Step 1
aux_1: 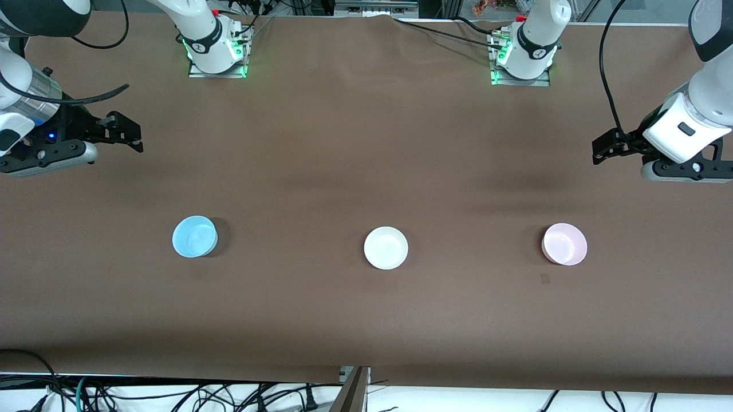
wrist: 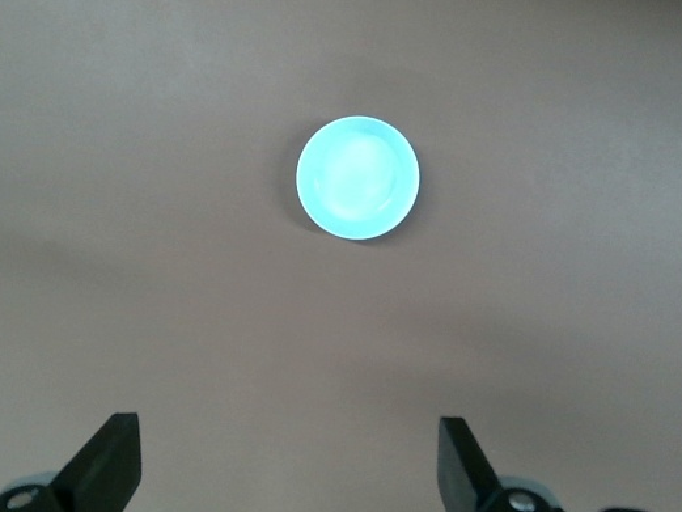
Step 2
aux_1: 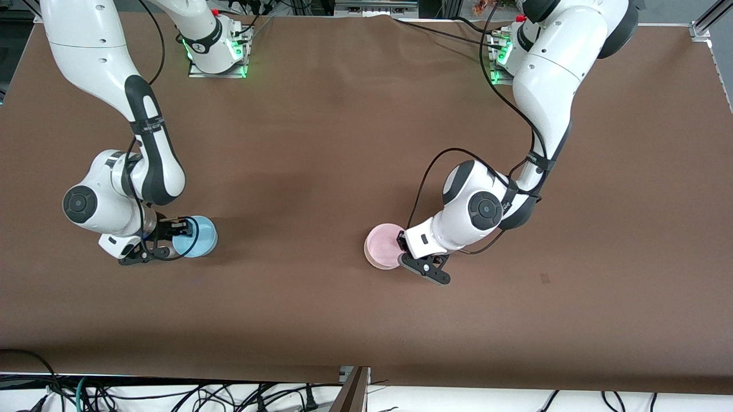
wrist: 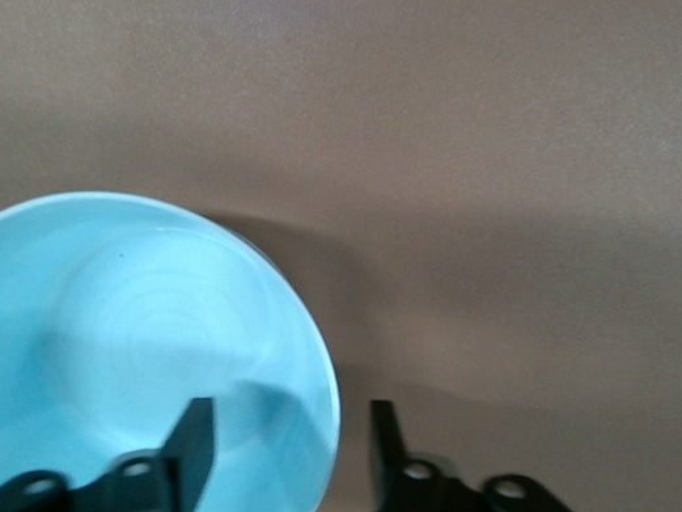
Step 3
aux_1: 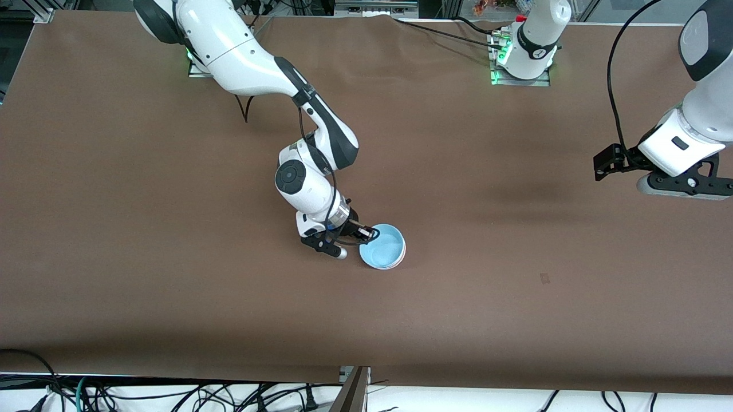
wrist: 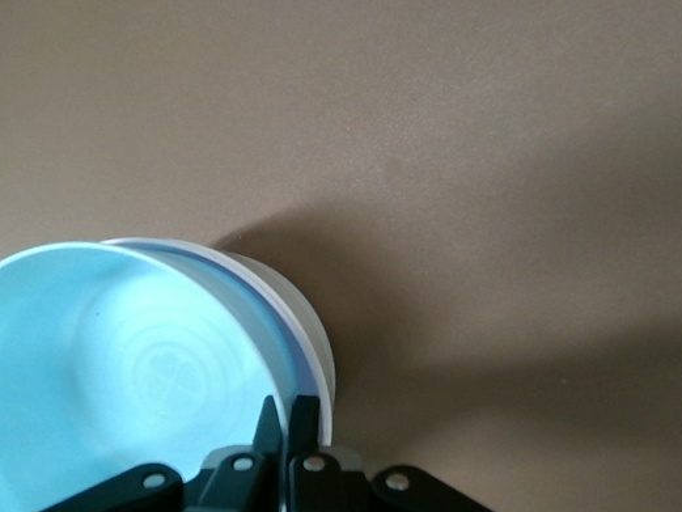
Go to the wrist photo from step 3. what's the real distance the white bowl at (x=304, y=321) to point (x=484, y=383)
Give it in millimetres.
68 mm
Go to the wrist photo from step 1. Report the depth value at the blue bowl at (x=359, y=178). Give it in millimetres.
532 mm
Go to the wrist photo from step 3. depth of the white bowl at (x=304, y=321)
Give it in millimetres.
172 mm
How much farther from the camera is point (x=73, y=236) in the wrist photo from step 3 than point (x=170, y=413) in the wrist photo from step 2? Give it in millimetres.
78 mm
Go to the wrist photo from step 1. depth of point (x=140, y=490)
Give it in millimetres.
602 mm
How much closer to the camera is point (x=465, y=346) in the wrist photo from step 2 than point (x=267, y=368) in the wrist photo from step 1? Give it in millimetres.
399 mm
